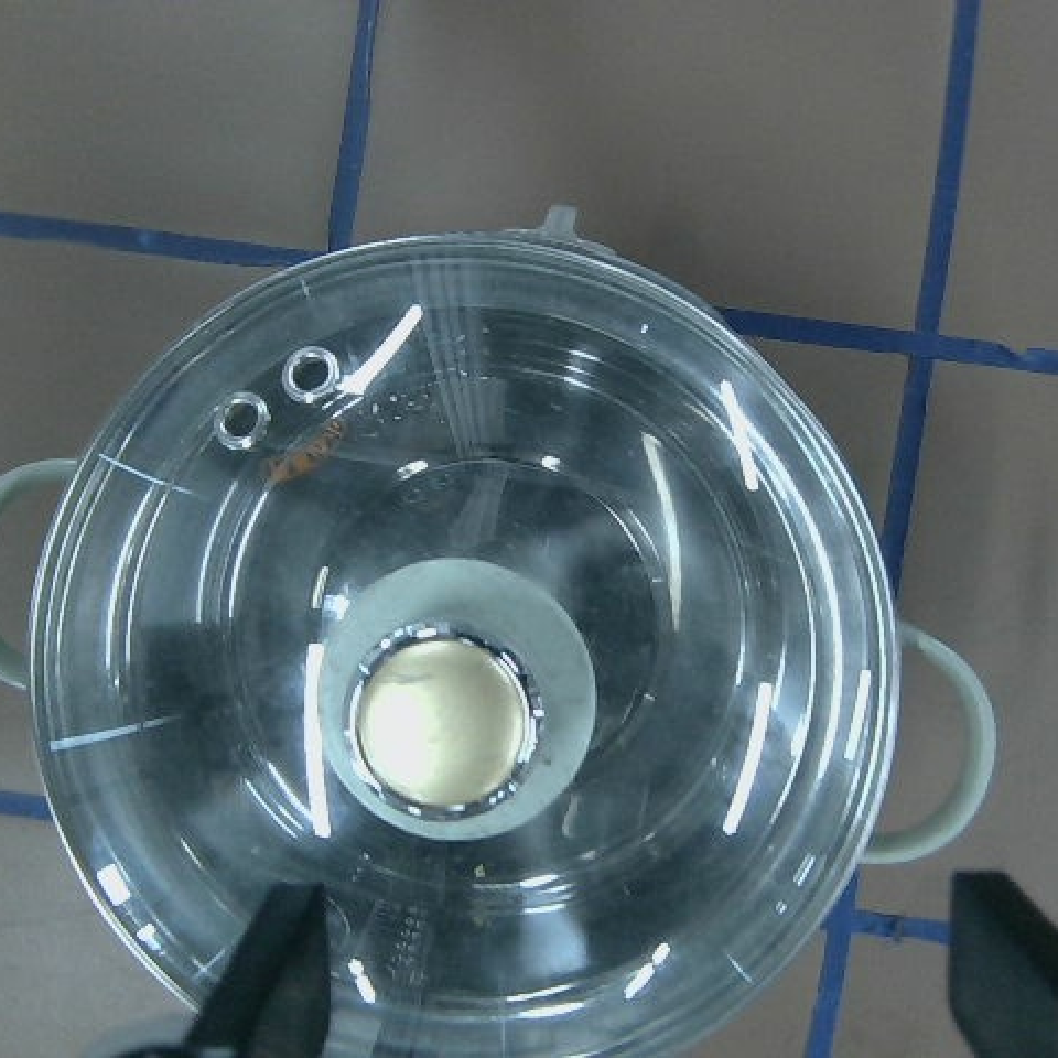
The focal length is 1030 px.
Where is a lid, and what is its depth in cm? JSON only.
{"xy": [459, 607], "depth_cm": 22.7}
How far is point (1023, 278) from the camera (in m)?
0.401
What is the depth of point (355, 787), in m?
0.221
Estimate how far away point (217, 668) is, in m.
0.301
